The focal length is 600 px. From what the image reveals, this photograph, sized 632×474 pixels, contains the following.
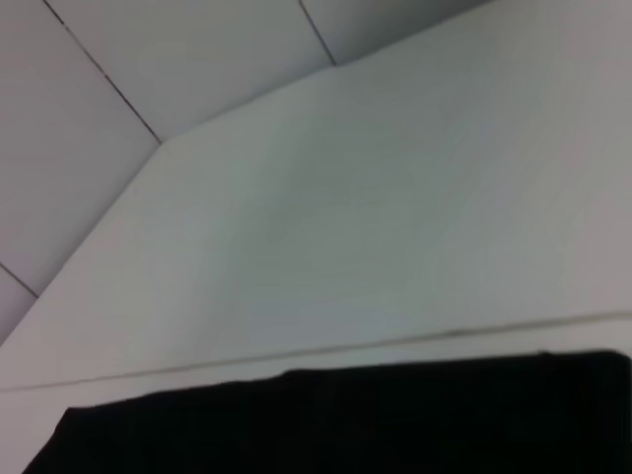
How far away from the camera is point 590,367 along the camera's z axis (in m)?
0.33

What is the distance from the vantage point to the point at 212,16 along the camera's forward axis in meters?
0.94

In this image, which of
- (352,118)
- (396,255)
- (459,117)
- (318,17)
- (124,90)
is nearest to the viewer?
(396,255)

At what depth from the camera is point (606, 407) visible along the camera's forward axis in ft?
1.01

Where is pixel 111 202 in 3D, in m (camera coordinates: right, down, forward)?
(-0.364, -0.063, 1.039)

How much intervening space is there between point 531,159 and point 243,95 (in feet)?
2.10

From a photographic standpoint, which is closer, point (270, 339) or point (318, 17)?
point (270, 339)

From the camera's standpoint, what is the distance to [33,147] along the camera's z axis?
0.94m

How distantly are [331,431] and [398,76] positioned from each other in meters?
0.52

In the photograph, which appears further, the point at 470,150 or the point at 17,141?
the point at 17,141

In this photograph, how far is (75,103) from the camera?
1.00 meters

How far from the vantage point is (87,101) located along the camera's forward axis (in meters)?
1.02

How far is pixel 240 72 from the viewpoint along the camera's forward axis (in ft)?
3.29

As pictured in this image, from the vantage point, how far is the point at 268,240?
64.7 centimetres

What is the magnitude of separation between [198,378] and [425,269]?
221mm

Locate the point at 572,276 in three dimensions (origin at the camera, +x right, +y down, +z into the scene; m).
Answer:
(0.162, 0.024, 0.390)

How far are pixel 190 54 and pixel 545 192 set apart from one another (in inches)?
28.11

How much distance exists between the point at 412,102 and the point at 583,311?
15.85 inches

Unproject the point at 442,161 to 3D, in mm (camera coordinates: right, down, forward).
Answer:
(116, -75, 575)

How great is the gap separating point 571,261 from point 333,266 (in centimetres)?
21.1

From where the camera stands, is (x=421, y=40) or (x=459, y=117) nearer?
(x=459, y=117)

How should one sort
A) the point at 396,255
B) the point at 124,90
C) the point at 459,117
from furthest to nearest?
the point at 124,90, the point at 459,117, the point at 396,255

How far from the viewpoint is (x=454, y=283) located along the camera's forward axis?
17.37 inches
